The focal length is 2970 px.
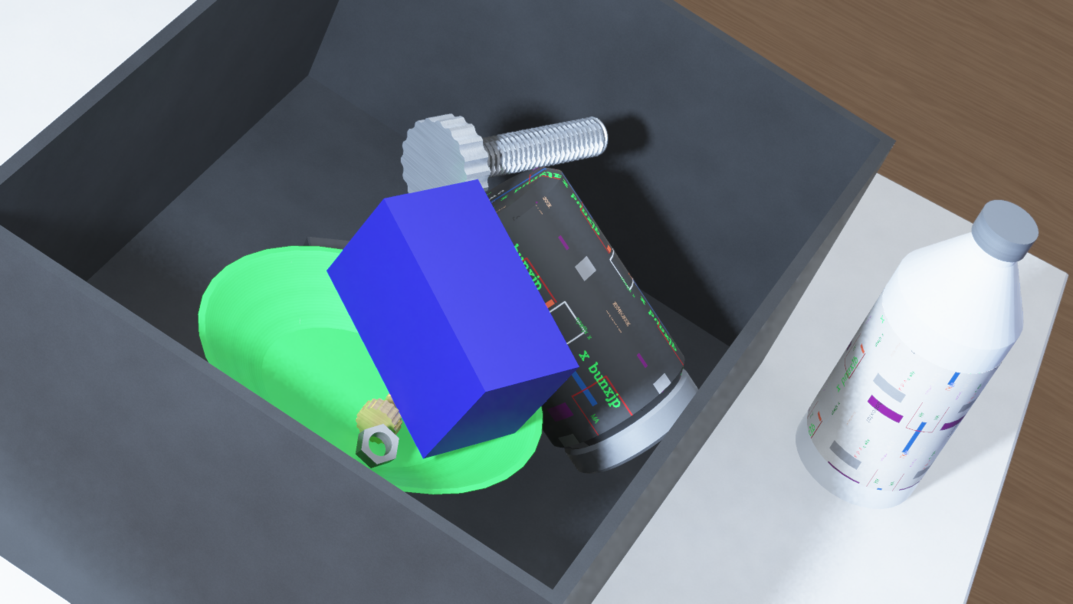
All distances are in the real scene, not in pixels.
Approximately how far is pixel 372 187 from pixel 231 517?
369mm

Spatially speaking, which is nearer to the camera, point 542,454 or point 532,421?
point 532,421

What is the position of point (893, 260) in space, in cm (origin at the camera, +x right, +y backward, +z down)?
(20.5, -170.1, -2.4)

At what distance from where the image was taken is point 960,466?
5.248ft

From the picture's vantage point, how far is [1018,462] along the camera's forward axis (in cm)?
291.2

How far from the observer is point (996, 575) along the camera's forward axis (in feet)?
9.15

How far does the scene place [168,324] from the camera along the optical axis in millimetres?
1458

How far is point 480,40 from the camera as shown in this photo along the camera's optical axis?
1.56 metres

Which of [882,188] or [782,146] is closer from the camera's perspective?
[782,146]

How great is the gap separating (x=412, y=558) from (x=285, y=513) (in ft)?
0.20

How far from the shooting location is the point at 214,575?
127.0 centimetres

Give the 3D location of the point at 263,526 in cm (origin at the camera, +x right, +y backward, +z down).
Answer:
(-11.4, -124.1, 9.4)

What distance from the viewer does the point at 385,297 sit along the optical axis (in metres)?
1.30

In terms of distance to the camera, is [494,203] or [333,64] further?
[333,64]

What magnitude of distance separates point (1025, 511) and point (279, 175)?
146.4cm

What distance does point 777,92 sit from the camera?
1.50m

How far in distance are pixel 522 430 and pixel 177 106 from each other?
241mm
